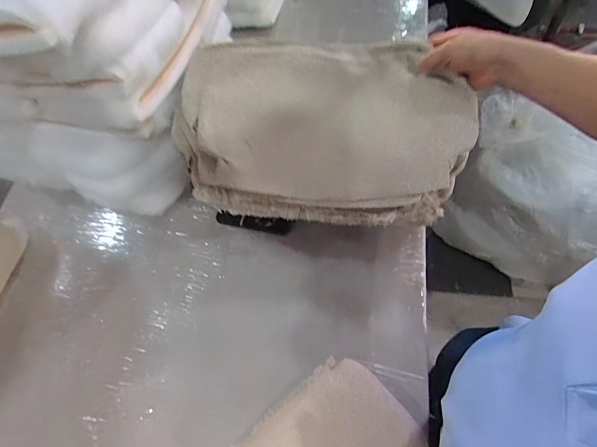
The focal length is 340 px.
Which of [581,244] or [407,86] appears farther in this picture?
[581,244]

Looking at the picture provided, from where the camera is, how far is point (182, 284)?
28.04 inches

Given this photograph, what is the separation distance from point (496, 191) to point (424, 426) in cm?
73.0

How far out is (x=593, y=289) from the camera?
25.7cm

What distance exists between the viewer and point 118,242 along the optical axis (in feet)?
2.515

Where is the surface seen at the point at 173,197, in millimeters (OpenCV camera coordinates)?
(-279, -58, 765)

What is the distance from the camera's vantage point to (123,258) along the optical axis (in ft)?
2.465

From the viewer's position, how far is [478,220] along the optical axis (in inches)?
47.48

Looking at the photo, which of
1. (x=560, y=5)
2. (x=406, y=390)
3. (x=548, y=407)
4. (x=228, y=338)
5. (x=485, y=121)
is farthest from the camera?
(x=560, y=5)

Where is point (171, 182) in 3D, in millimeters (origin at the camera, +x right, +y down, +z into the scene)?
(-273, -89, 735)

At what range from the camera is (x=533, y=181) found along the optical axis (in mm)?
938

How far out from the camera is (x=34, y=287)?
29.32 inches

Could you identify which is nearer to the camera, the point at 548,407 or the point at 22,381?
the point at 548,407

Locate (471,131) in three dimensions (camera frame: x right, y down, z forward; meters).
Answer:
(0.251, -0.134, 0.495)

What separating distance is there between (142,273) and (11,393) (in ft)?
1.012

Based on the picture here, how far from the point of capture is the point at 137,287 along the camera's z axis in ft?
2.358

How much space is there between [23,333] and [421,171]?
82.6 centimetres

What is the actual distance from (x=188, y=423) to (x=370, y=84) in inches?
26.58

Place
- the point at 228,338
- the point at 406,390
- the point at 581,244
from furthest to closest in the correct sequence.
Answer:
1. the point at 581,244
2. the point at 228,338
3. the point at 406,390

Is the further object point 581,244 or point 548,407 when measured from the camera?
point 581,244

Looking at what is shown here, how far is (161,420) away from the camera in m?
0.616

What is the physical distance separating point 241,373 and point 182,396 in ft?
0.370

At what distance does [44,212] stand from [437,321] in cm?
131.4
